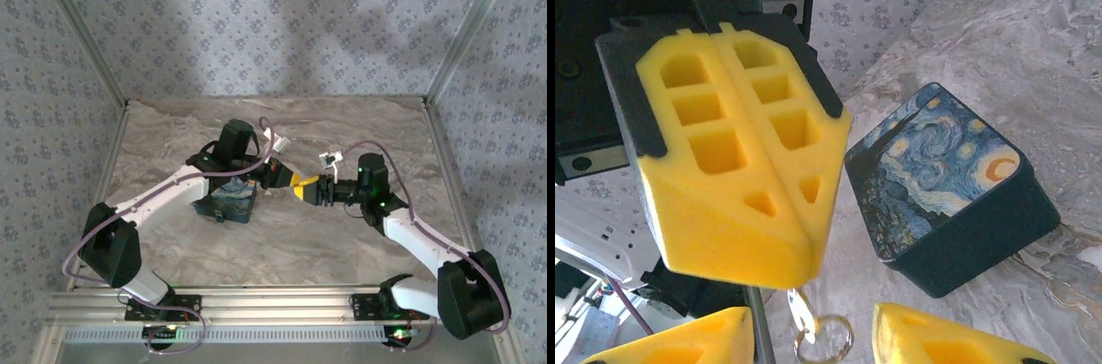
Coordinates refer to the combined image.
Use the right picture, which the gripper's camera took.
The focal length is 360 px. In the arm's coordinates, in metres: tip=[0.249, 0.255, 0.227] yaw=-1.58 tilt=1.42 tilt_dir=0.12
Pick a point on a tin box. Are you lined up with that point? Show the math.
Tin box: pixel (946, 186)
Where the gripper would land if lowered vertically: (813, 322)
Error right in the image ~ 0.025 m
Error up in the image ~ 0.166 m
Image right, in the arm's axes = (cos(yaw), sin(yaw)) = (cos(-1.58), sin(-1.58)) = (-0.009, -1.000)
Image up, in the arm's axes = (-sin(yaw), cos(yaw)) = (1.000, -0.009)
Move = error right * image right + error up * image up = 0.025 * (-0.009, -1.000) + 0.166 * (1.000, -0.009) = (0.166, -0.026) m
Target = tip + move = (0.249, 0.255) + (0.166, -0.026) = (0.415, 0.229) m
Distance to move = sqrt(0.166**2 + (-0.026)**2) = 0.168 m
Lined up (within 0.02 m)? 0.168 >= 0.02, so no
